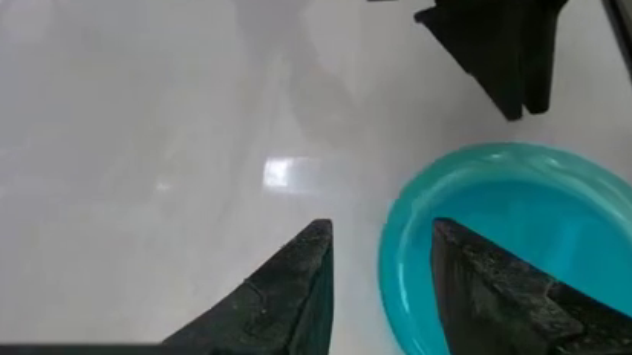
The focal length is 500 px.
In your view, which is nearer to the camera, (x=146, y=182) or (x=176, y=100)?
(x=146, y=182)

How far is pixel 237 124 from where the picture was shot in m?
0.326

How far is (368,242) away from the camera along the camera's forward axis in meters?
0.277

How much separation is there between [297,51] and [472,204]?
168 millimetres

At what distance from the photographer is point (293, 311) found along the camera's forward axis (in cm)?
6.7

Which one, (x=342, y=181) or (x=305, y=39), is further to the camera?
(x=305, y=39)

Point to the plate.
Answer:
(548, 248)

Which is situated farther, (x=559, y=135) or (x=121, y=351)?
(x=559, y=135)

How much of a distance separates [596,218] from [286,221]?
0.176 m

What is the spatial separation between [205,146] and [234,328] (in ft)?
0.870

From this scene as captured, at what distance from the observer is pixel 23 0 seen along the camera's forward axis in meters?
0.404

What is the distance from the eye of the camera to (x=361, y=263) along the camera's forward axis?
0.271m

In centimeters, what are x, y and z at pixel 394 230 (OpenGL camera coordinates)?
(4.3, -2.9, -27.2)

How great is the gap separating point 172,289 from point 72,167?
4.31 inches

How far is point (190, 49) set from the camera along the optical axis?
36.5 cm

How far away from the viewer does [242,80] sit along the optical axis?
13.67 inches

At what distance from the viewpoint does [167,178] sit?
306mm

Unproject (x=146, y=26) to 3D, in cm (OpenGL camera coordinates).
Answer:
(-13.0, 11.6, -38.1)
